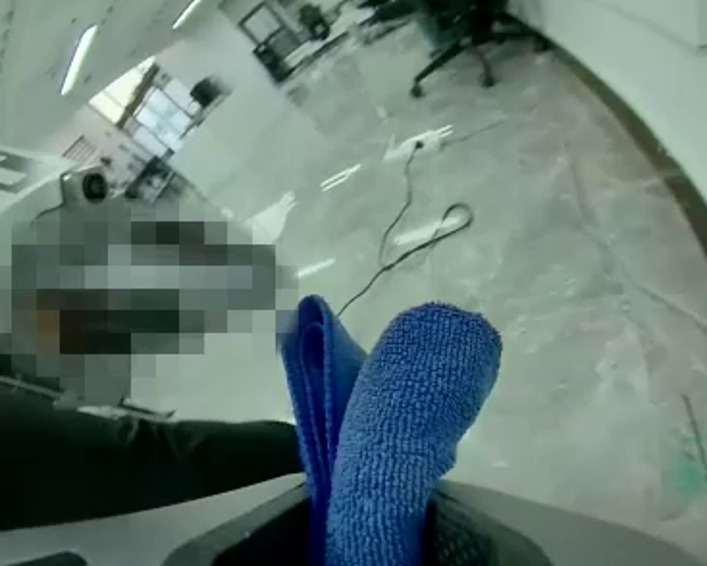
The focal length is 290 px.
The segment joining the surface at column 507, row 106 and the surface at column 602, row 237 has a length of 713mm.
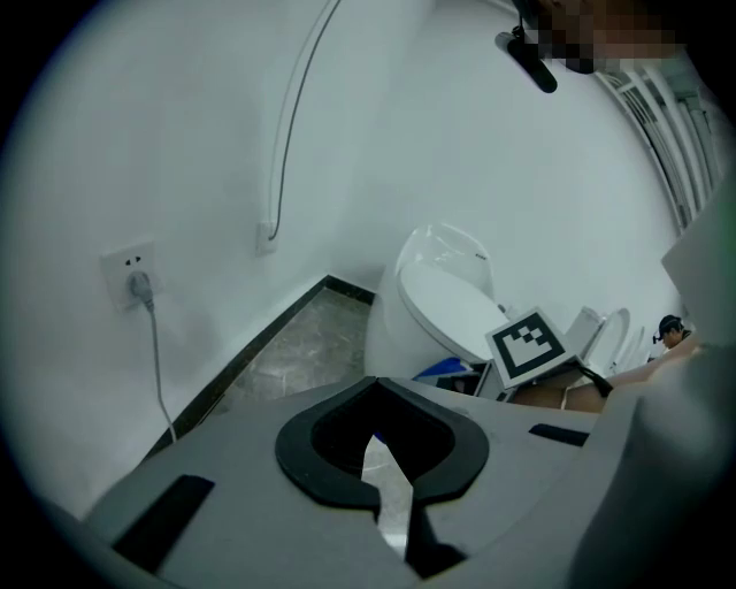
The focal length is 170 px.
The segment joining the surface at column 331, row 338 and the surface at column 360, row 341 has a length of 143mm.
